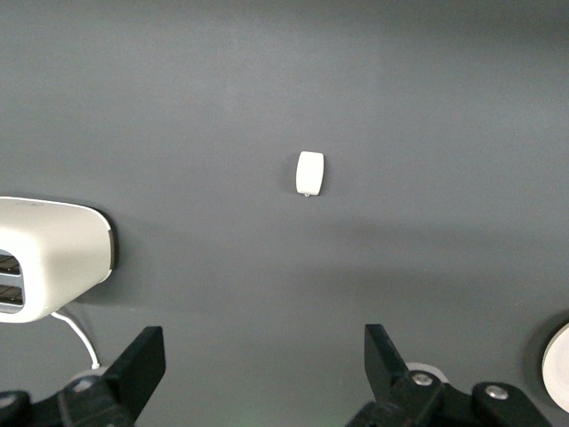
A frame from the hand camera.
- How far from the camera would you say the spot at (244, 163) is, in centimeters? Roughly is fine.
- roughly 53 cm
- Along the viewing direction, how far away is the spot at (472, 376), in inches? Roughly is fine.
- roughly 23 in
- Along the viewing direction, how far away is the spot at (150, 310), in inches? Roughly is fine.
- roughly 24 in
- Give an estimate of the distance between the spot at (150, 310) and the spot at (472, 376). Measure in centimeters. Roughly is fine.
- roughly 57 cm
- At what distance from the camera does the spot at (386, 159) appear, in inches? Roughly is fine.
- roughly 20 in
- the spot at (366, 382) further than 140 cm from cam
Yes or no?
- no
